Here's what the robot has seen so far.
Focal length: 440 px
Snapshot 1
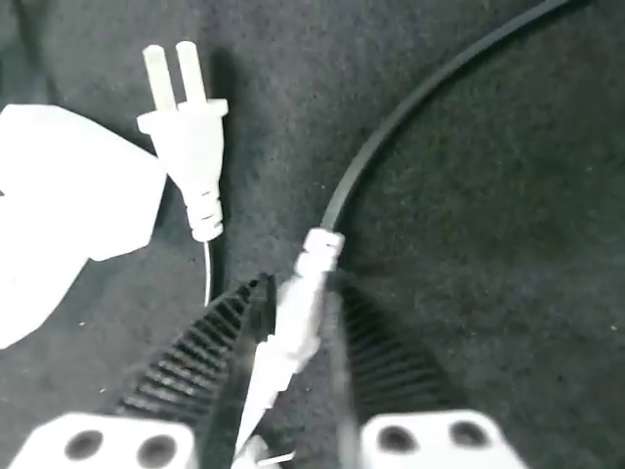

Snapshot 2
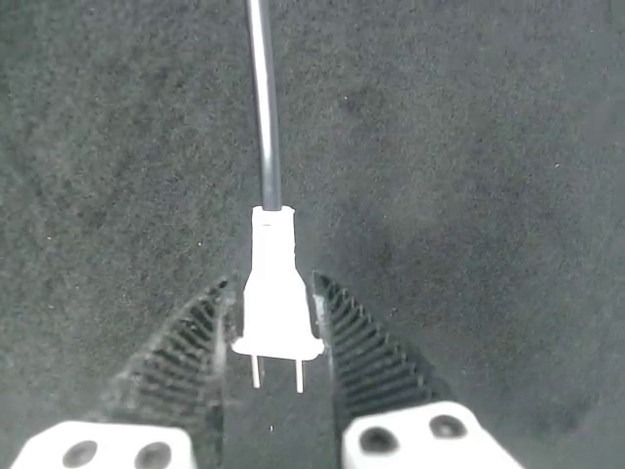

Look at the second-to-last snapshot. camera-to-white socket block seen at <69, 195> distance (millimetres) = 124
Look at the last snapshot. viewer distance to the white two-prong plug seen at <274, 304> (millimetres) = 122
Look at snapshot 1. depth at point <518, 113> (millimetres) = 107
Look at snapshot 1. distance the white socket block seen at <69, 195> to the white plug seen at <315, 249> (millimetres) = 70
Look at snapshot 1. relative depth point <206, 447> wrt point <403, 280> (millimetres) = -49
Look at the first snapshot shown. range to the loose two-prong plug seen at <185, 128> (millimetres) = 119
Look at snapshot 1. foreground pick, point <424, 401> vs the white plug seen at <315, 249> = point <424, 401>
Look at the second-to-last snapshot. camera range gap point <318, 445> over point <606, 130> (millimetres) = 47
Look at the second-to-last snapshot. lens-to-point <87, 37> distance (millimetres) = 133
